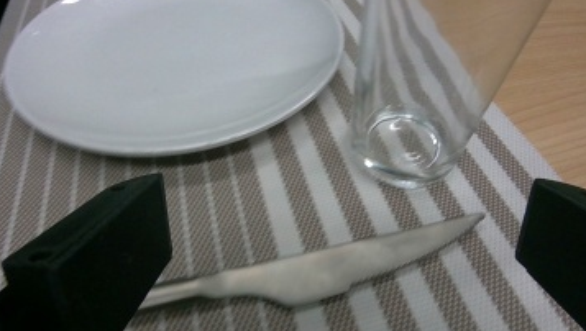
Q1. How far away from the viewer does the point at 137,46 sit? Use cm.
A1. 25.2 cm

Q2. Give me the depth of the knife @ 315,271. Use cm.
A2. 14.6 cm

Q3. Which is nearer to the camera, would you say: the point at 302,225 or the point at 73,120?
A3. The point at 302,225

